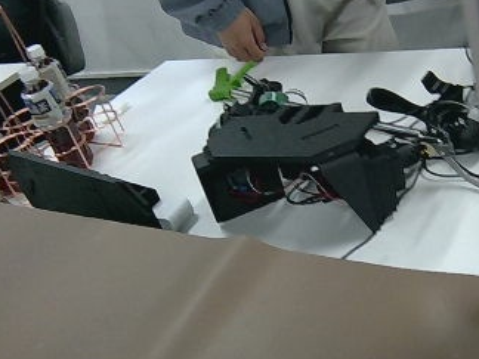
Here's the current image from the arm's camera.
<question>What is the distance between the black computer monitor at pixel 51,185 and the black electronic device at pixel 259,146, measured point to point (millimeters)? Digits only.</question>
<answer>367</answer>
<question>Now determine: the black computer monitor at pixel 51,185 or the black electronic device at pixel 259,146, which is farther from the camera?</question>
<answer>black computer monitor</answer>
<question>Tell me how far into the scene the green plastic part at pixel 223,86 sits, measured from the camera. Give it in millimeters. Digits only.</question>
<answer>1427</answer>
